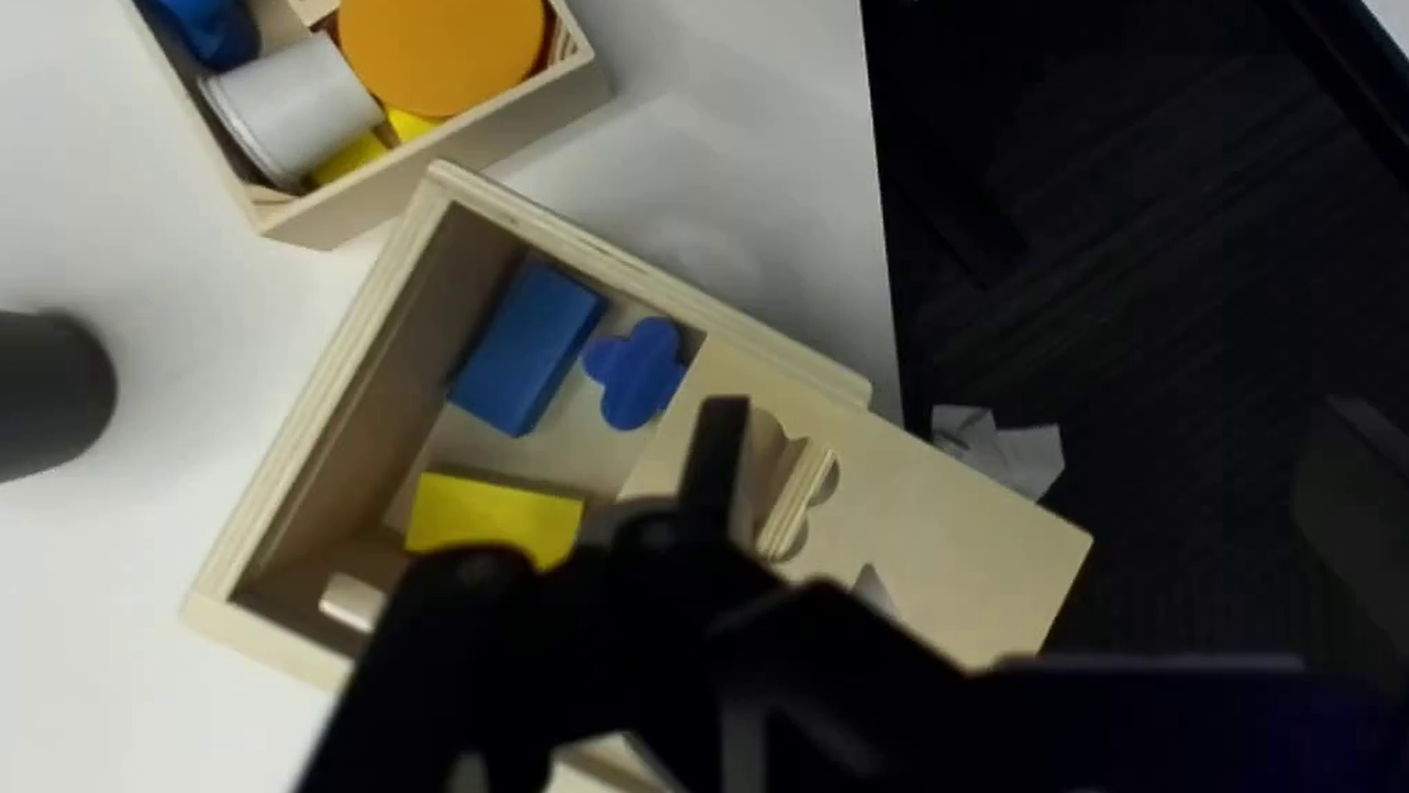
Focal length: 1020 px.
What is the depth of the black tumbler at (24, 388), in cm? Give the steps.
Actual size ≈ 5.5 cm
Opposite edges: (24, 315), (24, 475)
Size in the image = 475 - 315 = 160 px
Depth = focal length · actual size / size in the image = 1020 · 5.5 / 160 = 35.1 cm
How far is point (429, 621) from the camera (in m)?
0.100
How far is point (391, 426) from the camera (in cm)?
33.7
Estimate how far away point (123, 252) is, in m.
0.400
